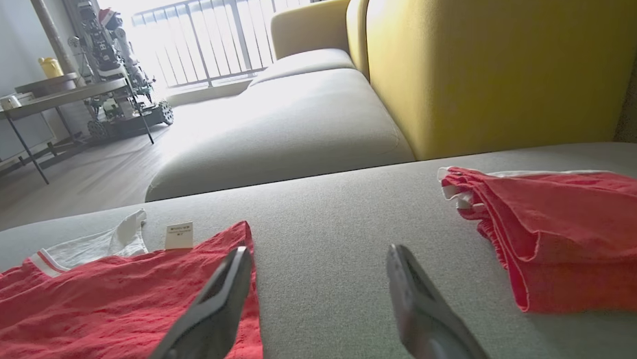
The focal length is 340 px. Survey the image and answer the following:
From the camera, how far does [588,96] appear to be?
52.6 cm

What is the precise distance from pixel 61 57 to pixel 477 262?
12.509ft

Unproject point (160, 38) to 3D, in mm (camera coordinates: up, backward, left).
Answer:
(1516, -3714, 1694)

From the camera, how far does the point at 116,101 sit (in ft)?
9.476

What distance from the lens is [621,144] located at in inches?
18.82

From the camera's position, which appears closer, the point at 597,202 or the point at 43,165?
the point at 597,202

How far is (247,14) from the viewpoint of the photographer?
11.957 feet

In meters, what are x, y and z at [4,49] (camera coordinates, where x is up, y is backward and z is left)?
(1.036, -2.636, 2.495)

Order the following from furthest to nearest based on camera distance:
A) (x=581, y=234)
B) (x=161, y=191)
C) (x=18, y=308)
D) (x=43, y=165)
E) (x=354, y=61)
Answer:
(x=43, y=165), (x=354, y=61), (x=161, y=191), (x=18, y=308), (x=581, y=234)

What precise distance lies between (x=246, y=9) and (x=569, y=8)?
365.5 centimetres

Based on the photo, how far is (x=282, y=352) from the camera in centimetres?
21.6

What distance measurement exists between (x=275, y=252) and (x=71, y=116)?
3.275m

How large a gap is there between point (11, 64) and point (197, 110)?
1.481 m

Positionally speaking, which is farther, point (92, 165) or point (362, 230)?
point (92, 165)

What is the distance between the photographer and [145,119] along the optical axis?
2837 mm

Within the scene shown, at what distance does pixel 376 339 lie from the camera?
214 mm

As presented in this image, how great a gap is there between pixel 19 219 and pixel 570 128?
7.236 ft

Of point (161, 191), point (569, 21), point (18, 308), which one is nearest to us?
point (18, 308)

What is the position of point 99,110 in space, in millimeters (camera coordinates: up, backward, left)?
(601, -2952, 1900)

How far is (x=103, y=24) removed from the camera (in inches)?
105.29

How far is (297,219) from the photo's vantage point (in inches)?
14.14

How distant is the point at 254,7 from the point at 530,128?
3.633m

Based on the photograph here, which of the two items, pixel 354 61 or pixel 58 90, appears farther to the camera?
pixel 58 90
